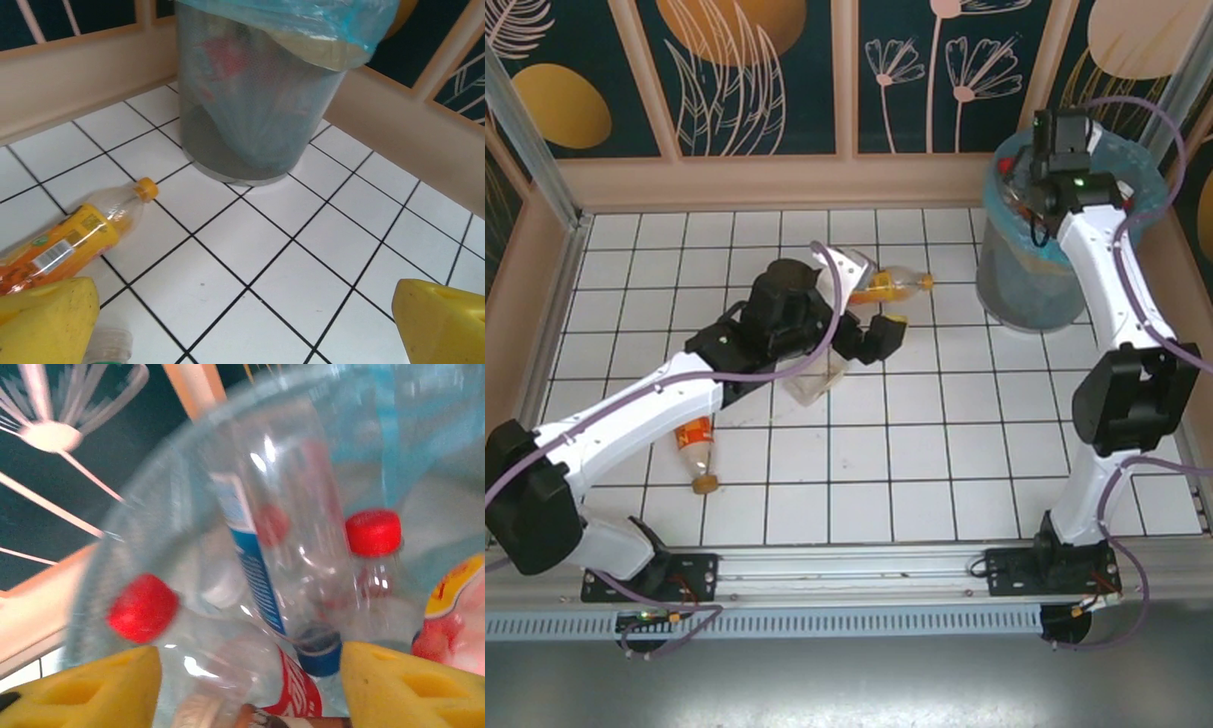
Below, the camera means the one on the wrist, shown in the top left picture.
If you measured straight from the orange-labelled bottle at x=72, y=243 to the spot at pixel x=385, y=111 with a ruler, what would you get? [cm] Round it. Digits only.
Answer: 60
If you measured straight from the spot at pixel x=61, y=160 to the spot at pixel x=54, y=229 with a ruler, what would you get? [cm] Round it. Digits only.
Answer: 17
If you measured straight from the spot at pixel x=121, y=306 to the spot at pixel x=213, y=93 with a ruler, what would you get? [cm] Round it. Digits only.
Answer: 27
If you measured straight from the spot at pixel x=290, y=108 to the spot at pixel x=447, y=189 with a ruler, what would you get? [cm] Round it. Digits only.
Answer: 45
